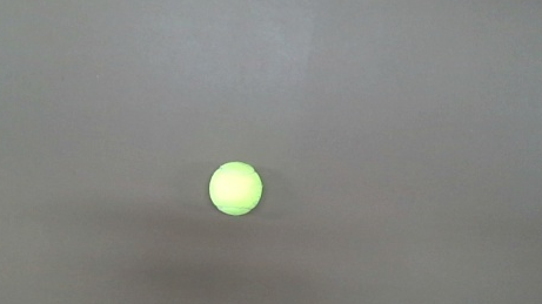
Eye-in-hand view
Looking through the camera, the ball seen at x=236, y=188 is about 0.55m away.
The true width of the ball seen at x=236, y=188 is 0.07m.
